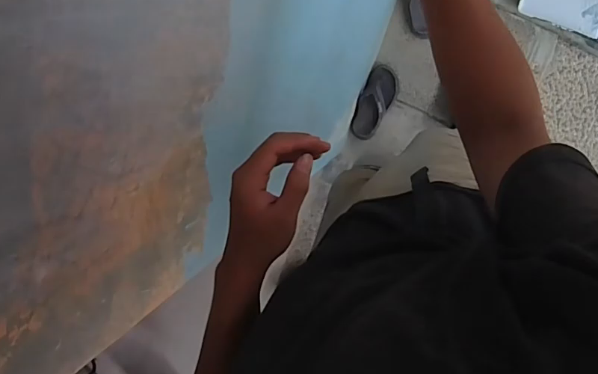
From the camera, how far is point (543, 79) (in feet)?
4.035

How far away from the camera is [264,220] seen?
419mm

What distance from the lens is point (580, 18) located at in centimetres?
109.2

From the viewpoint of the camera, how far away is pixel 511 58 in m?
0.375

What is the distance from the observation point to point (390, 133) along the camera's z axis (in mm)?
1492

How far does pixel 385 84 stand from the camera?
1.415 metres

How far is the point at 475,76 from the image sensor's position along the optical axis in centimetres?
39.3

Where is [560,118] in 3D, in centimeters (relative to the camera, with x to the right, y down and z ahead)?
(81.6, -19.8, 126.3)

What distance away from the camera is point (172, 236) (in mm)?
703

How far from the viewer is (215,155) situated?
731 mm
